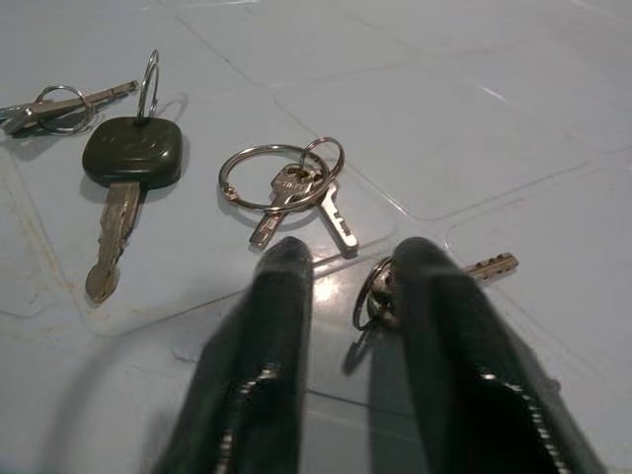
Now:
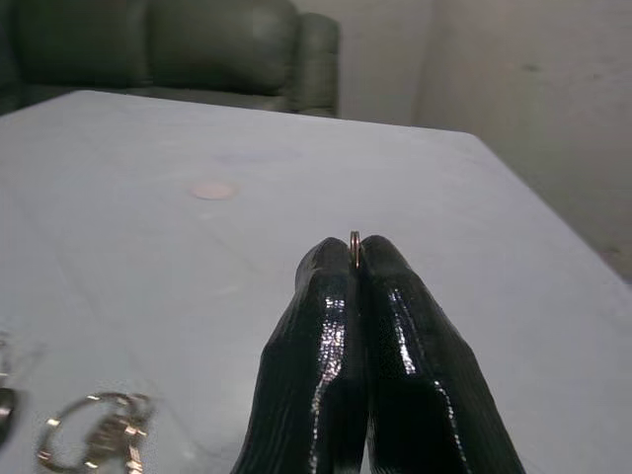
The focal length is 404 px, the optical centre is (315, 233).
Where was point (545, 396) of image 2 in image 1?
out of view
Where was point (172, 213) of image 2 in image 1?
out of view
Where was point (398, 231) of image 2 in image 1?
[596, 39]
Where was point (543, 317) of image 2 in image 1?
out of view
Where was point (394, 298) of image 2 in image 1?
on the gripper
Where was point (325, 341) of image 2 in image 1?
moved
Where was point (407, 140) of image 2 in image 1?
out of view
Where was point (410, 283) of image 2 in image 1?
on the gripper
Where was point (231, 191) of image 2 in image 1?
out of view
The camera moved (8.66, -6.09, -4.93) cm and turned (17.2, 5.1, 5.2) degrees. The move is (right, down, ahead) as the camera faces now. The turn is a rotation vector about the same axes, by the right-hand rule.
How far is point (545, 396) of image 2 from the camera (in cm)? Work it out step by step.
Same point in image 1: out of view, so can't triangulate
Depth by eye ≈ 22.6 cm
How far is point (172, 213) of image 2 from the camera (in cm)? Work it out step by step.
Same point in image 1: out of view, so can't triangulate
Depth by eye ≈ 38.3 cm
